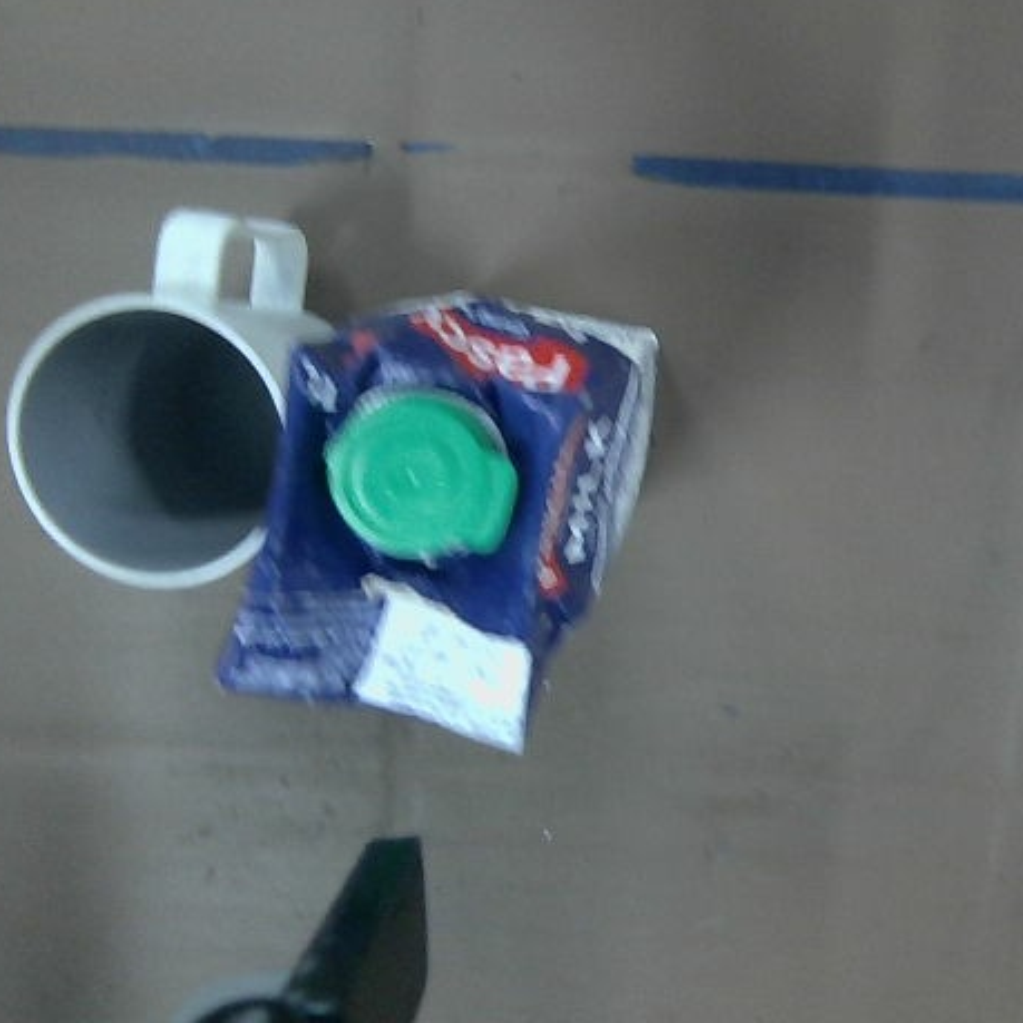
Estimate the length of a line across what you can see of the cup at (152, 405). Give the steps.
True size ≈ 12.2 cm
Edges: (102, 574), (211, 213)
Size in pixels = √((211 − 102)² + (574 − 213)²) = 377 px
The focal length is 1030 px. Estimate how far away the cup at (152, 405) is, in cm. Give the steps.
Depth = focal length × true size ÷ size in pixels = 1030 × 12.2 ÷ 377 = 33.3 cm
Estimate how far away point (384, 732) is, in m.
0.438
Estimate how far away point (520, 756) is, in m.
0.439
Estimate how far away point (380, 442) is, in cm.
22.5
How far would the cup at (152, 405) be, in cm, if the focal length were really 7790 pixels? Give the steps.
Depth = focal length × true size ÷ size in pixels = 7790 × 12.2 ÷ 377 = 252.1 cm
